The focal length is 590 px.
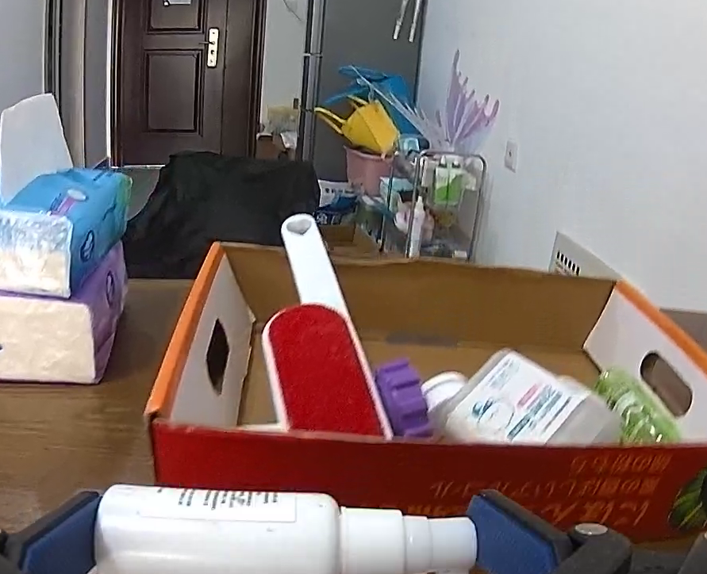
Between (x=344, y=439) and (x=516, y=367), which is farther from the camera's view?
(x=516, y=367)

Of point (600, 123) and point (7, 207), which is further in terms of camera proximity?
point (600, 123)

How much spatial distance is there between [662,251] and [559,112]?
58.7cm

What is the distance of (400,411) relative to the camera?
0.30 meters

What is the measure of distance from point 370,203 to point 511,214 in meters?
0.83

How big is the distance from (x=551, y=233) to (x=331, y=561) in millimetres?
1571

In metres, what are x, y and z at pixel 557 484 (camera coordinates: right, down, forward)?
(0.094, 0.086, 0.246)

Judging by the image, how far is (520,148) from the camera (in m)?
1.76

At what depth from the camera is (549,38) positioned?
1559mm

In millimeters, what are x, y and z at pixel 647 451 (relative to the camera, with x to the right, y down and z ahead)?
(138, 72, 243)

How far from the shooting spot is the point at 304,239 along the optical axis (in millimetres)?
420

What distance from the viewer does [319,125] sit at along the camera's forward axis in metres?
2.88

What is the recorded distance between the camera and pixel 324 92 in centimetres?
279.2

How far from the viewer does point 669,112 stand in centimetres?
106.6

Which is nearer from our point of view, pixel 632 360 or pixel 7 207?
pixel 7 207

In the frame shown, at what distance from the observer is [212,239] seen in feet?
5.41

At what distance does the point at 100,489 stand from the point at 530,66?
1.76 meters
